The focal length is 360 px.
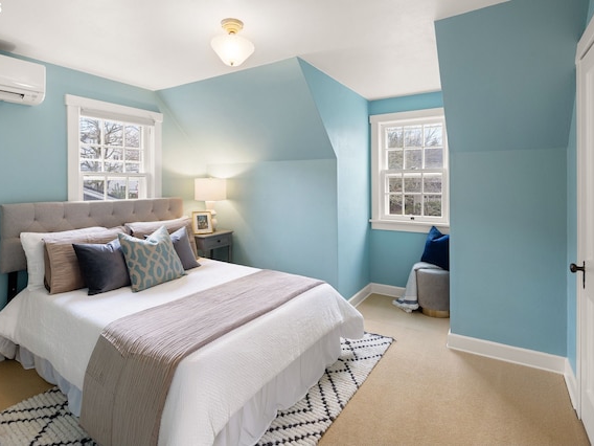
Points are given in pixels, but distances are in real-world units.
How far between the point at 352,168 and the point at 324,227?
2.57ft

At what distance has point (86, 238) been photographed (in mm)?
2775

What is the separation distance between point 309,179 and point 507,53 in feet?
6.69

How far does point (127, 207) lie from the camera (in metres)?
3.48

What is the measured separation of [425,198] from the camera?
13.9 ft

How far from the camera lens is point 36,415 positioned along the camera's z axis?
213cm

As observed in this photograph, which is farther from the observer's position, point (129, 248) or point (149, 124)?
point (149, 124)

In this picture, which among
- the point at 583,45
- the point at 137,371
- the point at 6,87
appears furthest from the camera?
the point at 6,87

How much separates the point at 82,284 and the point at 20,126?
1429 millimetres

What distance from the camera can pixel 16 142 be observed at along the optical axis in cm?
284

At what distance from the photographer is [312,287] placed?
2636mm

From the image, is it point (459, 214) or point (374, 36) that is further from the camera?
point (459, 214)

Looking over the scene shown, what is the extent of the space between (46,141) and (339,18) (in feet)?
8.56

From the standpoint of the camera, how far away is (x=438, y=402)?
2.31 m

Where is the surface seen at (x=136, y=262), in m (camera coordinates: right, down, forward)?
(-1.20, 0.29, 2.63)

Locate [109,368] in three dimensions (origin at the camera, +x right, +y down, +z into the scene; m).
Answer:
(-0.95, 0.73, 1.78)

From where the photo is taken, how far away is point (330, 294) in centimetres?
267

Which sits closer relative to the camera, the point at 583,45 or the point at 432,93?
the point at 583,45

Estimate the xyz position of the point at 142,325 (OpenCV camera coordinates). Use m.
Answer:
(-0.85, 0.56, 1.93)

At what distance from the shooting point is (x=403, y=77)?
11.5ft

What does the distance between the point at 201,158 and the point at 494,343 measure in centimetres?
371

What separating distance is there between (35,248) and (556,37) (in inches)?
148

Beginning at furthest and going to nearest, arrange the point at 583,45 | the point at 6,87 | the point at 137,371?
the point at 6,87 > the point at 583,45 > the point at 137,371
